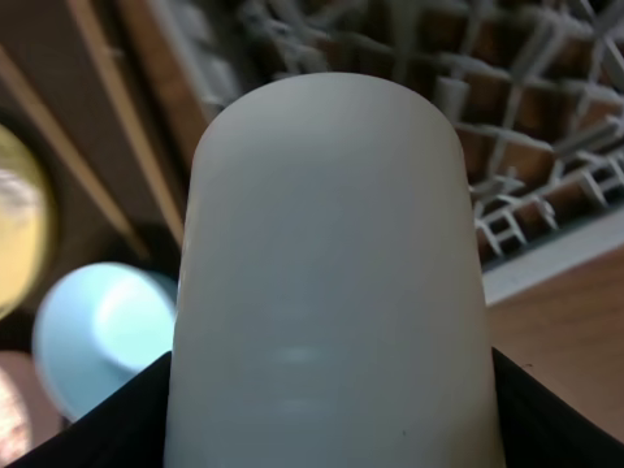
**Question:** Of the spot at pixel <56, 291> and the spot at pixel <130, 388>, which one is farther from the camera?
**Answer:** The spot at pixel <56, 291> lies farther out.

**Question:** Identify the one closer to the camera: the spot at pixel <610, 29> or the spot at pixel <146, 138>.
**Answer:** The spot at pixel <610, 29>, by the look of it.

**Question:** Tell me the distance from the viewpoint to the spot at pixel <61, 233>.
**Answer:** About 35.5cm.

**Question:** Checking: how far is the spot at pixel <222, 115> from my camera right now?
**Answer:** Looks like 9.0cm.

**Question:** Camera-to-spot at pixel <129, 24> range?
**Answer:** Looks like 33.6cm.

